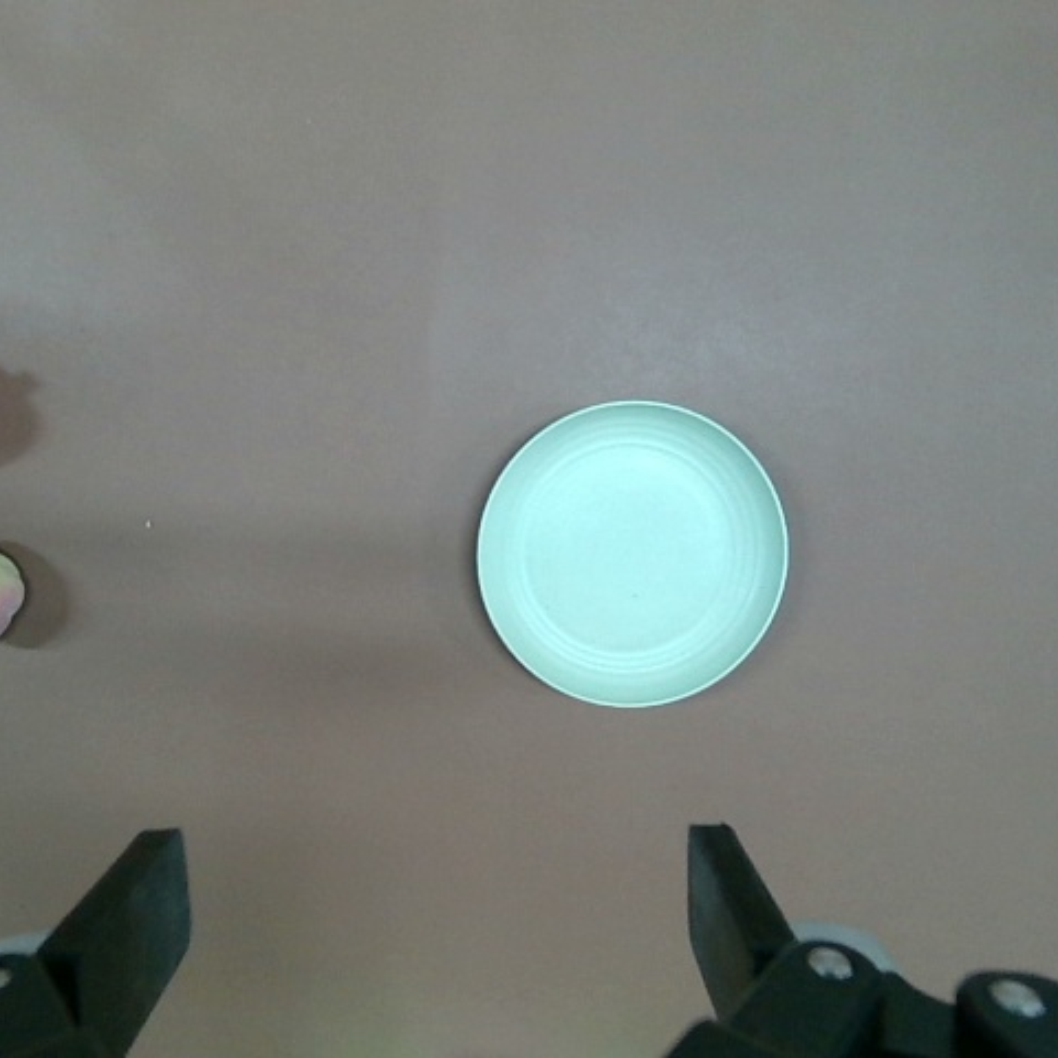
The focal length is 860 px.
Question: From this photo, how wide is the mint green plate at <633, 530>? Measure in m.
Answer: Approximately 0.224 metres.

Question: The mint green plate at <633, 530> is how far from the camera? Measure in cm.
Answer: Looks like 63.6 centimetres.

